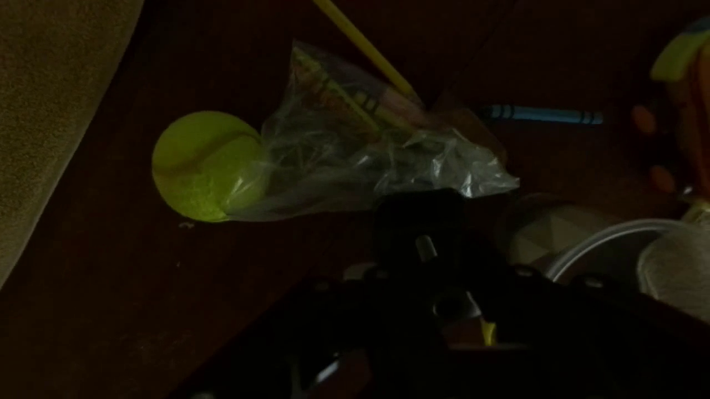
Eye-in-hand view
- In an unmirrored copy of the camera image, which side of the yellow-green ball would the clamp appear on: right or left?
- Right.
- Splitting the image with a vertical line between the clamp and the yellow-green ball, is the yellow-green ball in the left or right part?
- Left.
